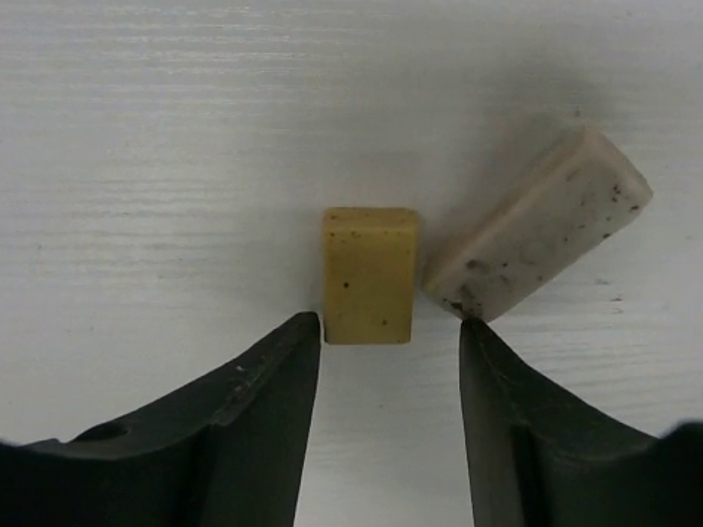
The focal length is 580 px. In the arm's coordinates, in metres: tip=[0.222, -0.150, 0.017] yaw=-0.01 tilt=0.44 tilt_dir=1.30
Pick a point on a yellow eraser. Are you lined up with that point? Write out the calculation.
Yellow eraser: pixel (372, 244)
Spot straight below the gripper: (385, 326)
Error right in the image: about -0.003 m
Error up in the image: about 0.026 m
Image right, in the arm's axes = (cos(yaw), sin(yaw)) = (cos(-0.01), sin(-0.01)) = (1.000, -0.010)
Image up, in the arm's axes = (-sin(yaw), cos(yaw)) = (0.010, 1.000)
Move = error right * image right + error up * image up = -0.003 * (1.000, -0.010) + 0.026 * (0.010, 1.000) = (-0.003, 0.026) m
Target = tip + move = (0.222, -0.150) + (-0.003, 0.026) = (0.219, -0.124) m
Length of the move = sqrt((-0.003)^2 + 0.026^2) = 0.026 m
Lined up (within 0.02 m)? 0.026 >= 0.02, so no
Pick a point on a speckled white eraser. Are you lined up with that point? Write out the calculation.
Speckled white eraser: pixel (583, 190)
Spot straight below the gripper: (385, 326)
Error right in the image: about 0.043 m
Error up in the image: about 0.040 m
Image right, in the arm's axes = (cos(yaw), sin(yaw)) = (cos(-0.01), sin(-0.01)) = (1.000, -0.010)
Image up, in the arm's axes = (-sin(yaw), cos(yaw)) = (0.010, 1.000)
Move = error right * image right + error up * image up = 0.043 * (1.000, -0.010) + 0.040 * (0.010, 1.000) = (0.043, 0.040) m
Target = tip + move = (0.222, -0.150) + (0.043, 0.040) = (0.265, -0.110) m
Length of the move = sqrt(0.043^2 + 0.040^2) = 0.059 m
Lined up (within 0.02 m)? 0.059 >= 0.02, so no
